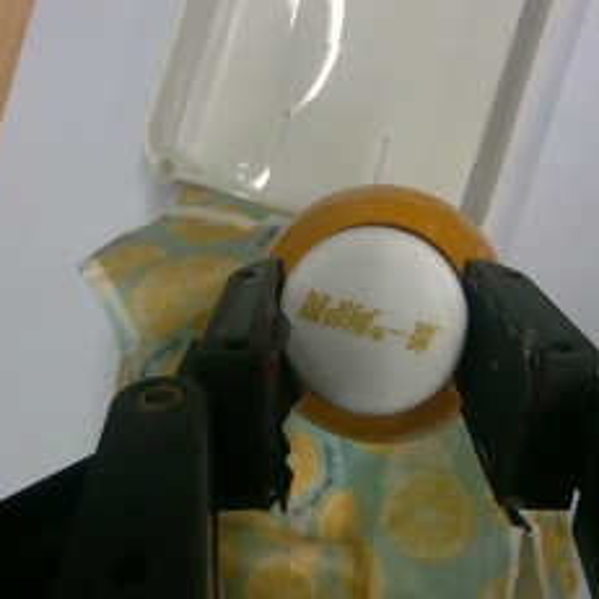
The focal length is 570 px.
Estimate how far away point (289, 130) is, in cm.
34.8
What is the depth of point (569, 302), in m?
0.319
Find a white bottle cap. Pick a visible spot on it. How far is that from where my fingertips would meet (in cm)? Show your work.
Where the fingertips would meet: at (369, 325), depth ≈ 11.4 cm
White bottle cap: at (372, 291), depth ≈ 9.3 cm
Forward = object depth - fingertip depth = 9.3 - 11.4 = -2.1 cm
Right of the fingertips ≈ -0.1 cm
Down from the fingertips ≈ -0.7 cm
Total distance = √(forward² + right² + down²) = √((-2.1)² + (-0.1)² + (-0.7)²) = 2.2 cm
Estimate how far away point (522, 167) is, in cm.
32.4
